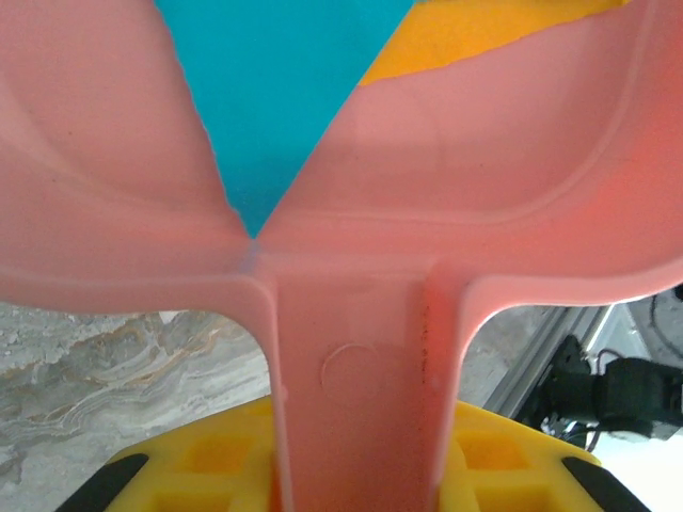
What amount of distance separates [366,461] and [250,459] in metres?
0.018

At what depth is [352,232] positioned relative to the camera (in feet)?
0.248

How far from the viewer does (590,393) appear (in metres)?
0.518

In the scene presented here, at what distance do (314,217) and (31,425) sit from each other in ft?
0.936

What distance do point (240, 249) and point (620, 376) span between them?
552 mm

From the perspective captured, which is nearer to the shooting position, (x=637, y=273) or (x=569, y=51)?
(x=637, y=273)

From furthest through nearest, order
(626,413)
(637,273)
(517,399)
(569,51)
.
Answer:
1. (517,399)
2. (626,413)
3. (569,51)
4. (637,273)

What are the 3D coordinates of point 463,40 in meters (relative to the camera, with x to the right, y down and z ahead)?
(0.023, -0.043, 0.082)

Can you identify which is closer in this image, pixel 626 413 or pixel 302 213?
pixel 302 213

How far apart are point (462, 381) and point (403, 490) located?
1.472ft

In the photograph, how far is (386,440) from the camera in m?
0.063

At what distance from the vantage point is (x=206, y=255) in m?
0.063

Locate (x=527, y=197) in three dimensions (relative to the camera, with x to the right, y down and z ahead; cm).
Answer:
(3.6, -1.2, 8.4)

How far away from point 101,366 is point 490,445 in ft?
0.969

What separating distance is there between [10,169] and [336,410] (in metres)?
0.067

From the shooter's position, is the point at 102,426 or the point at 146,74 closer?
the point at 146,74

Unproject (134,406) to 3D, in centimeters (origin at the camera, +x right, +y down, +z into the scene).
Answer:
(-15.0, 10.6, 29.4)

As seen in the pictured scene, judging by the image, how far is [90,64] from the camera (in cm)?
7.6

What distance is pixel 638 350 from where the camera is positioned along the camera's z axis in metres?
0.742

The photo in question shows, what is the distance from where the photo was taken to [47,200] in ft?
0.231

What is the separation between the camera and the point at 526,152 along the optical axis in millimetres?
85

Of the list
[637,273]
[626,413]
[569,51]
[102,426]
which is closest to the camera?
[637,273]

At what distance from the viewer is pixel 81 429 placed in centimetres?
27.4
